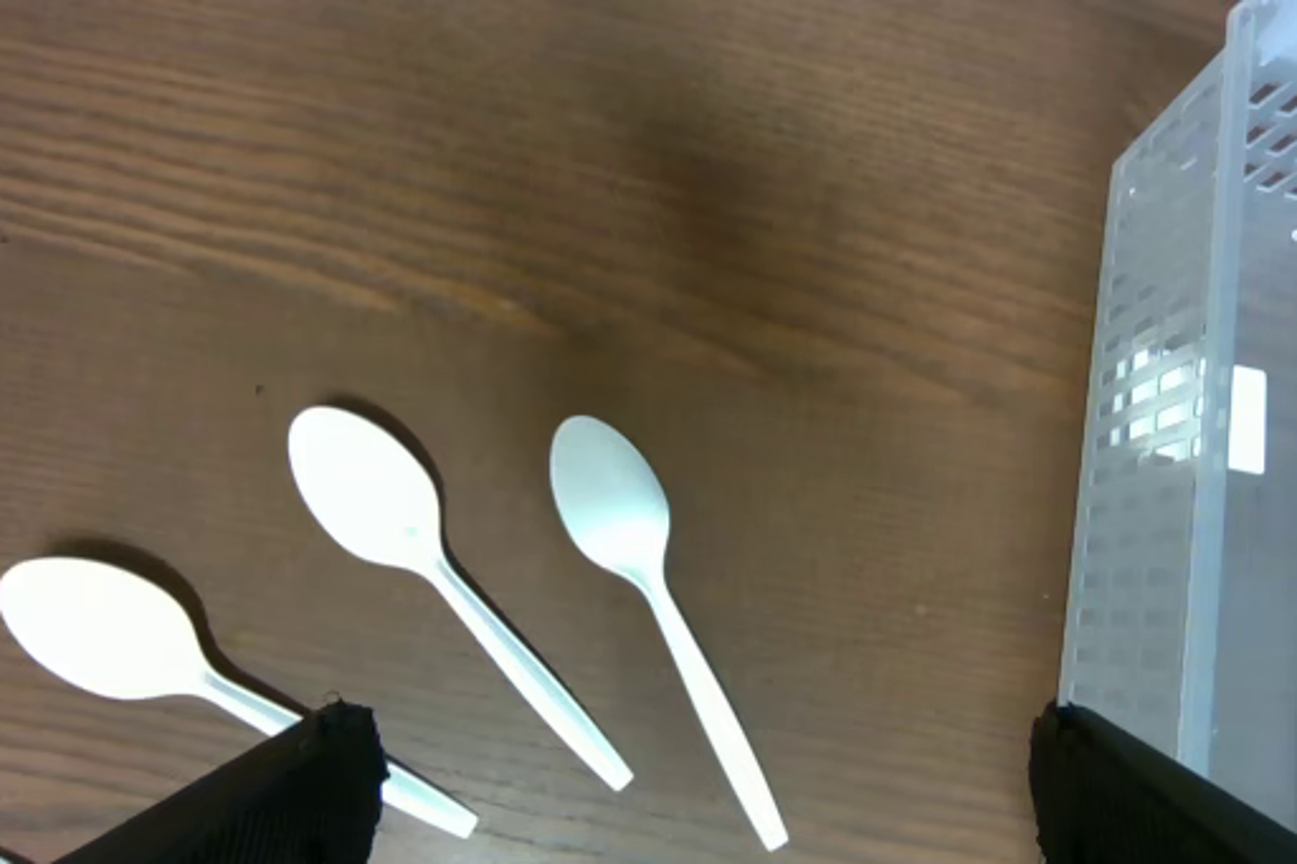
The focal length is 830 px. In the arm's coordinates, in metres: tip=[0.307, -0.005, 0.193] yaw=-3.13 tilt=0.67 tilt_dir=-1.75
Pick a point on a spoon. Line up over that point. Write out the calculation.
Spoon: at (102, 629)
Going straight down, the gripper lands at: (610, 666)
Offset right in the picture ≈ -0.168 m
Offset up in the picture ≈ 0.012 m
Picture right, in the arm's axes = (cos(yaw), sin(yaw)) = (cos(-3.13), sin(-3.13)) = (-1.000, -0.012)
Picture up, in the arm's axes = (-sin(yaw), cos(yaw)) = (0.012, -1.000)
Move = offset right * picture right + offset up * picture up = -0.168 * (-1.000, -0.012) + 0.012 * (0.012, -1.000) = (0.168, -0.010) m
Target = tip + move = (0.307, -0.005) + (0.168, -0.010) = (0.475, -0.015) m
Length of the move = sqrt(0.168^2 + (-0.010)^2) = 0.168 m
Lined up to begin with (within 0.02 m)? 0.168 >= 0.02, so no
